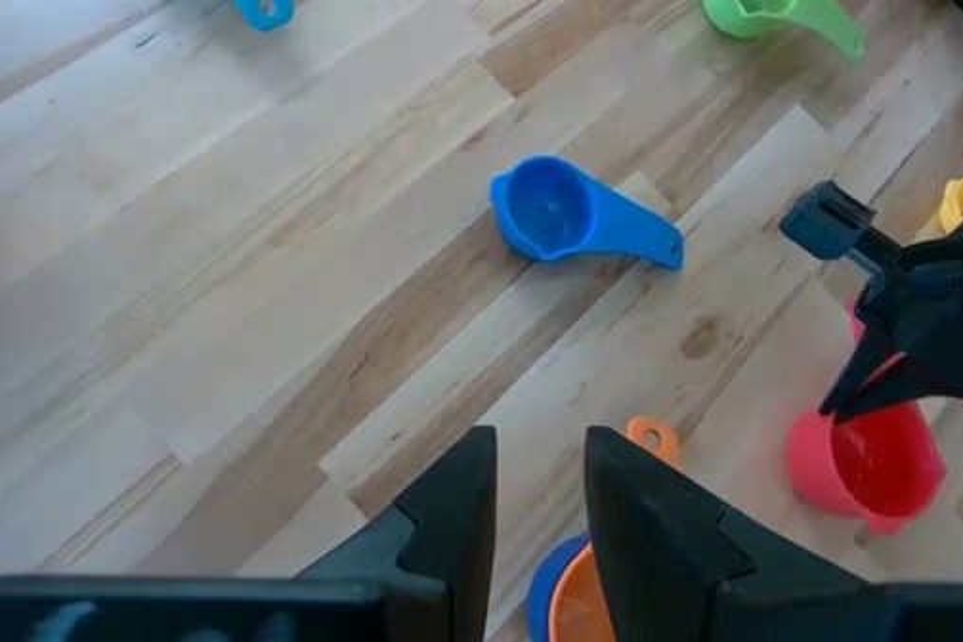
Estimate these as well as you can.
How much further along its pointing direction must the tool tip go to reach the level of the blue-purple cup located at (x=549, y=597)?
142 mm
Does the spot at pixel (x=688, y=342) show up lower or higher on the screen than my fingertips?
higher
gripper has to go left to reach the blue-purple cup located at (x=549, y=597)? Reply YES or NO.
NO
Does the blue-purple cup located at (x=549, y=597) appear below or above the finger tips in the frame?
below
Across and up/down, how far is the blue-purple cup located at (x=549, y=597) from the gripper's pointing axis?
right: 17 mm and down: 159 mm
